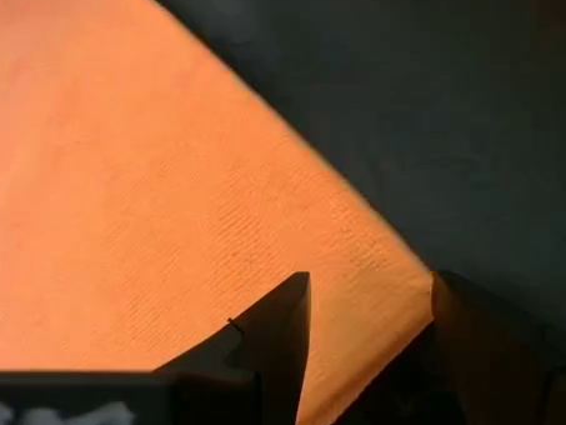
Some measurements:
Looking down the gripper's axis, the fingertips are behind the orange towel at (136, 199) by 2.3 in.
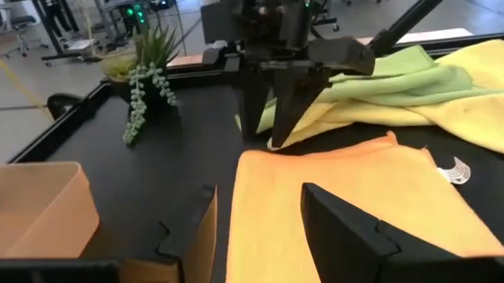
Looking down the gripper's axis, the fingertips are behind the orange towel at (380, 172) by 6.7 in.
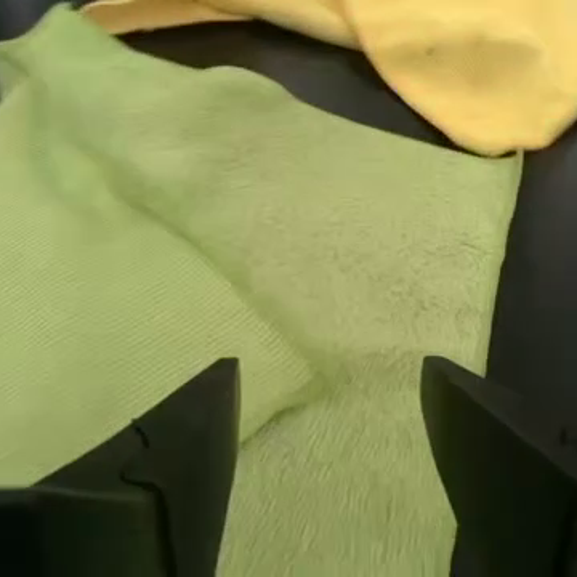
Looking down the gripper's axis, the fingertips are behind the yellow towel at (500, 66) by 9.2 in.
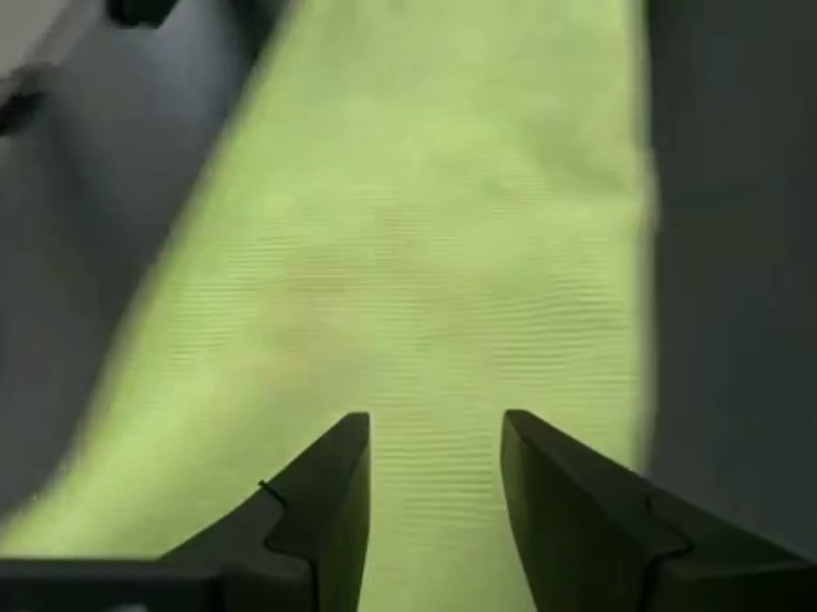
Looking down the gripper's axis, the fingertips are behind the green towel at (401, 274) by 3.0 in.
